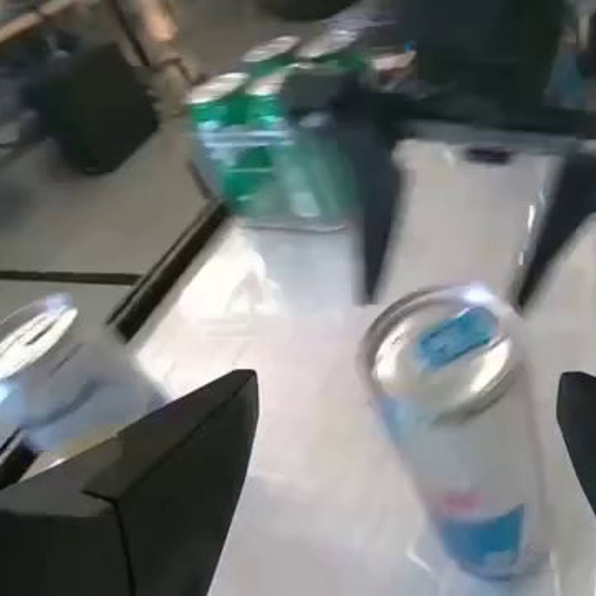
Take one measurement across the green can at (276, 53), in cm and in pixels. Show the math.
Actual size ≈ 5.3 cm
Edge pixels: (245, 68), (298, 44)
Apparent size = √((298 - 245)² + (68 - 44)²) = 58 px
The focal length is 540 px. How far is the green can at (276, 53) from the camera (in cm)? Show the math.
Depth = focal length · actual size / apparent size = 540 · 5.3 / 58 = 49.3 cm
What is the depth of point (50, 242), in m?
2.874
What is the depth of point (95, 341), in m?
0.269
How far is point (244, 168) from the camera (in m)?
0.471
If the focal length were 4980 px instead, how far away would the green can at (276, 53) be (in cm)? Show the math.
Depth = focal length · actual size / apparent size = 4980 · 5.3 / 58 = 455.1 cm
